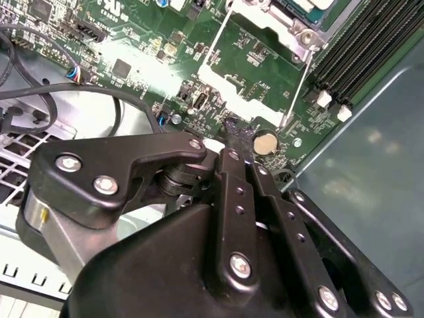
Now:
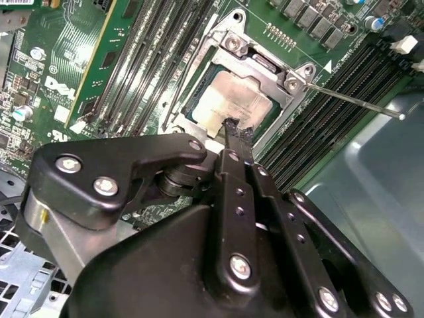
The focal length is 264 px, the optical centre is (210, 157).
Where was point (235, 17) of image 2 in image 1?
out of view
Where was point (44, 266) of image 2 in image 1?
hidden
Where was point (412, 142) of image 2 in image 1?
out of view
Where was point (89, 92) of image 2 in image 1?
out of view
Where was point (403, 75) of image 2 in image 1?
out of view
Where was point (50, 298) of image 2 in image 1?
hidden
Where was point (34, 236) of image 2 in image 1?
on the gripper
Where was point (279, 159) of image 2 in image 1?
[362, 37]
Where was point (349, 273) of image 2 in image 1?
on the gripper
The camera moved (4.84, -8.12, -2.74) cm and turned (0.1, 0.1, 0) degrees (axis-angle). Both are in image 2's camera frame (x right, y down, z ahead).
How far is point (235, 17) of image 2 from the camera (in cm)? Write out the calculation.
Same point in image 1: out of view, so can't triangulate
Depth ~ 15.2 cm
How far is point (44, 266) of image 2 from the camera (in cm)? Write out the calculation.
Same point in image 1: hidden, so can't triangulate
Depth ~ 23.2 cm
